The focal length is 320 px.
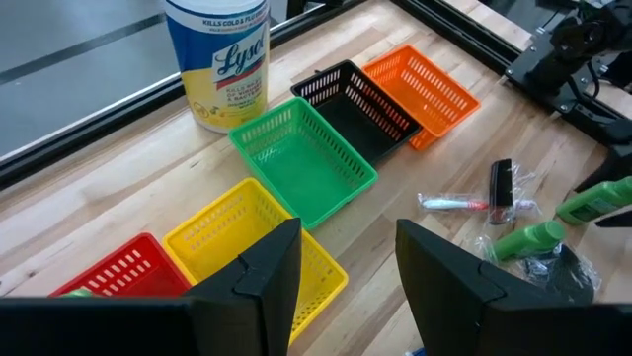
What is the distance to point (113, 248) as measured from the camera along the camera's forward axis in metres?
0.35

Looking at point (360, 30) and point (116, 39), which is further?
point (116, 39)

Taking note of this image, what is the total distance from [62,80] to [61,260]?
1805 mm

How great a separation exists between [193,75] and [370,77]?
0.24 m

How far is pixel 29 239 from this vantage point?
34.1 cm

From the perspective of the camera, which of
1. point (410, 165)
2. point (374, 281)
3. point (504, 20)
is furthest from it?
point (504, 20)

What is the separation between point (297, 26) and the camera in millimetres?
566

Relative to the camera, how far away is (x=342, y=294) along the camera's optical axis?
1.191 feet

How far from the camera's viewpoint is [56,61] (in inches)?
67.41

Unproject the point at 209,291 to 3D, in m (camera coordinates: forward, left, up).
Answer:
(0.060, 0.020, -0.021)

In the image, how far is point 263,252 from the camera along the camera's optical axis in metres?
0.08

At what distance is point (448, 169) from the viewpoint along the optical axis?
47.6 centimetres

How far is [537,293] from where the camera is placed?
0.199ft

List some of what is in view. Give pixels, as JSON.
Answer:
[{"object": "yellow tray", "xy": [247, 237]}]

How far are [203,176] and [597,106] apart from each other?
69.6 cm

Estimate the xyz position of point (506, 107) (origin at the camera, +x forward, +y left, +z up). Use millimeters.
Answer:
(568, -336, 132)

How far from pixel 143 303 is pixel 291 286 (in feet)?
0.18

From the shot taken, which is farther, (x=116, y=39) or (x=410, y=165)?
(x=116, y=39)
